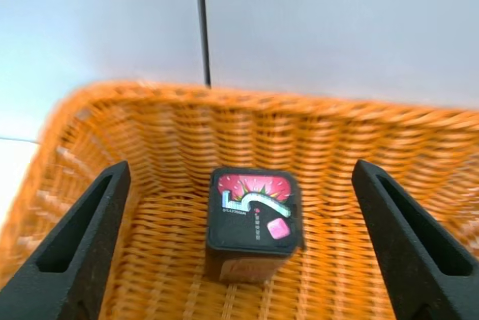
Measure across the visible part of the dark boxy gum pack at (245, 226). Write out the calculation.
True size ≈ 4.4 cm
Edges: (207, 224), (302, 229)
Size in the image = sqrt((302 - 207)^2 + (229 - 224)^2) = 95 px
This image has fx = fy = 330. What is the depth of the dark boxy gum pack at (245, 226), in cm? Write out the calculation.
Depth = focal length * true size / size in the image = 330 * 4.4 / 95 = 15.3 cm
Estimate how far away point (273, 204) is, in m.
0.157
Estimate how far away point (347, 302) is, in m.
0.215
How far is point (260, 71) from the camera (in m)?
0.184
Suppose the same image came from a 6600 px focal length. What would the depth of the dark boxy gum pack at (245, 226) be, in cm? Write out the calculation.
Depth = focal length * true size / size in the image = 6600 * 4.4 / 95 = 305.7 cm
